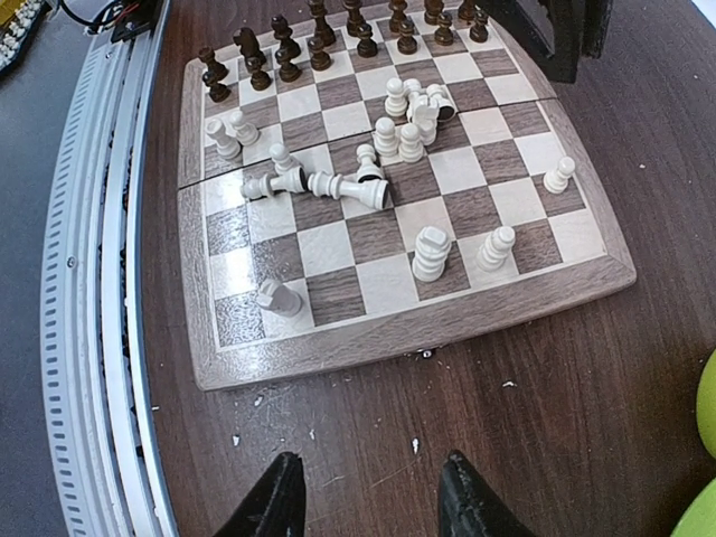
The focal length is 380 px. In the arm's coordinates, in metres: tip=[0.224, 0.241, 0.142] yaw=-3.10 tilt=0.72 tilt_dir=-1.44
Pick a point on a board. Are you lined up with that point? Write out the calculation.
Board: pixel (341, 252)
Spot straight below the gripper: (387, 421)
Error right in the picture ~ -0.023 m
Error up in the picture ~ 0.100 m
Picture right, in the arm's axes = (cos(yaw), sin(yaw)) = (cos(-3.10), sin(-3.10)) = (-0.999, -0.042)
Picture up, in the arm's axes = (-sin(yaw), cos(yaw)) = (0.042, -0.999)
Move = error right * picture right + error up * picture up = -0.023 * (-0.999, -0.042) + 0.100 * (0.042, -0.999) = (0.027, -0.099) m
New position = tip + move = (0.224, 0.241) + (0.027, -0.099) = (0.251, 0.142) m
Length of the move = sqrt(0.027**2 + (-0.099)**2) = 0.103 m
Lined up (within 0.02 m)? 0.103 >= 0.02, so no
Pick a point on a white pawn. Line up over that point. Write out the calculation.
White pawn: pixel (555, 181)
Spot straight below the gripper: (387, 421)
Error right in the picture ~ 0.113 m
Error up in the picture ~ 0.137 m
Picture right, in the arm's axes = (cos(yaw), sin(yaw)) = (cos(-3.10), sin(-3.10)) = (-0.999, -0.042)
Picture up, in the arm's axes = (-sin(yaw), cos(yaw)) = (0.042, -0.999)
Move = error right * picture right + error up * picture up = 0.113 * (-0.999, -0.042) + 0.137 * (0.042, -0.999) = (-0.107, -0.142) m
New position = tip + move = (0.224, 0.241) + (-0.107, -0.142) = (0.117, 0.099) m
Length of the move = sqrt((-0.107)**2 + (-0.142)**2) = 0.178 m
Lined up to begin with (within 0.02 m)? 0.178 >= 0.02, so no
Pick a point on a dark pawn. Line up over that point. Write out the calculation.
Dark pawn: pixel (319, 56)
Spot straight below the gripper: (387, 421)
Error right in the picture ~ -0.039 m
Error up in the picture ~ 0.255 m
Picture right, in the arm's axes = (cos(yaw), sin(yaw)) = (cos(-3.10), sin(-3.10)) = (-0.999, -0.042)
Picture up, in the arm's axes = (-sin(yaw), cos(yaw)) = (0.042, -0.999)
Move = error right * picture right + error up * picture up = -0.039 * (-0.999, -0.042) + 0.255 * (0.042, -0.999) = (0.050, -0.253) m
New position = tip + move = (0.224, 0.241) + (0.050, -0.253) = (0.274, -0.012) m
Length of the move = sqrt(0.050**2 + (-0.253)**2) = 0.258 m
Lined up to begin with (within 0.02 m)? 0.258 >= 0.02, so no
